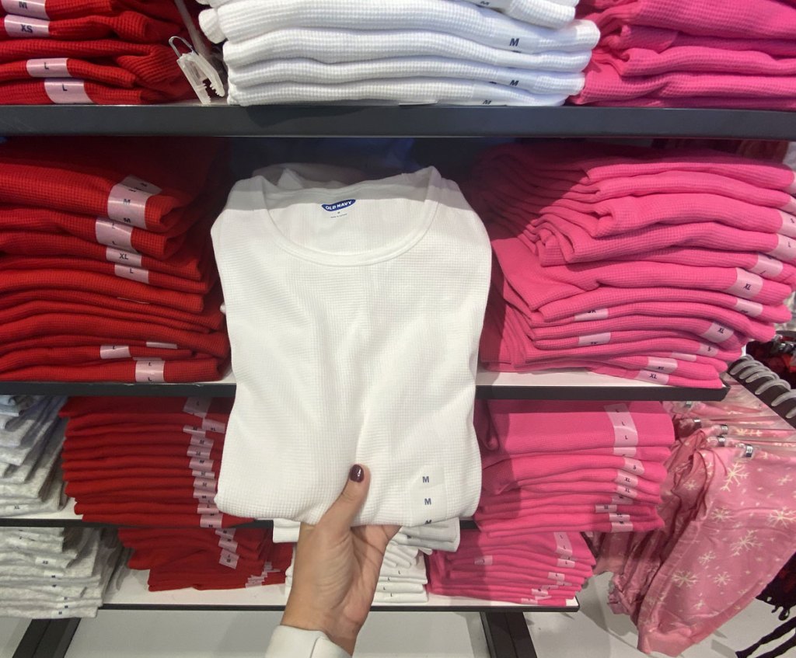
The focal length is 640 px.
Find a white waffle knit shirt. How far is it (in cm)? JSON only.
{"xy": [386, 46], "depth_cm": 49.1}
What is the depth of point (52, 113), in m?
0.534
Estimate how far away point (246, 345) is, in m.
0.600
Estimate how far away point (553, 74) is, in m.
0.533
